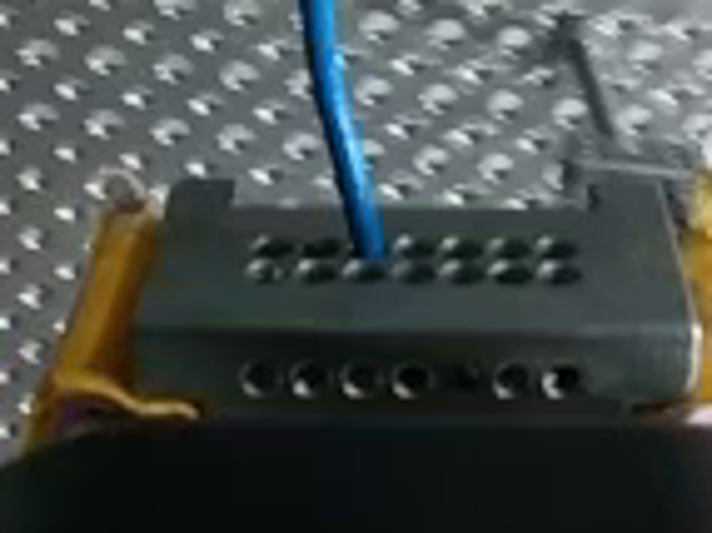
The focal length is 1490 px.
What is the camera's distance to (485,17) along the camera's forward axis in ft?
1.420

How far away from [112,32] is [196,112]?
1.35 inches

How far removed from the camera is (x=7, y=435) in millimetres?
501

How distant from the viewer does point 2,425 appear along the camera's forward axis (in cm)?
50.0

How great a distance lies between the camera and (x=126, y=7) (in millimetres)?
436

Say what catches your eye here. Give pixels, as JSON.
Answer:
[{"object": "dark grey connector", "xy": [405, 286]}]

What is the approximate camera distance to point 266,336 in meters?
0.111

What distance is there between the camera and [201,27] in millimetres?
438

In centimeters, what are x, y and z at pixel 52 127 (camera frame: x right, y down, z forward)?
(-9.2, -4.2, 45.3)

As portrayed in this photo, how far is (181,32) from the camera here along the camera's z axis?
43.8cm

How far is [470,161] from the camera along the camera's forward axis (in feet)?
1.483

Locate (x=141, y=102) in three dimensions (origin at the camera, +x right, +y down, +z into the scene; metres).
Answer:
(-0.065, -0.050, 0.450)
